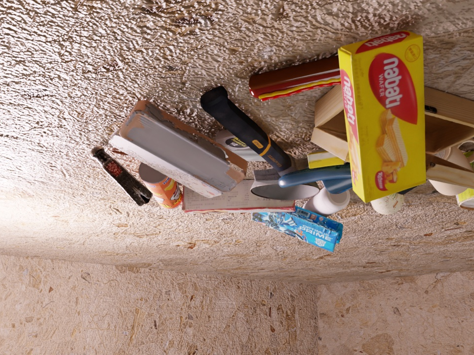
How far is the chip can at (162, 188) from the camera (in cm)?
102.5
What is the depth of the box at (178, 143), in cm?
78.8
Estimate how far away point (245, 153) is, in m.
0.886
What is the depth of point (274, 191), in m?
0.966
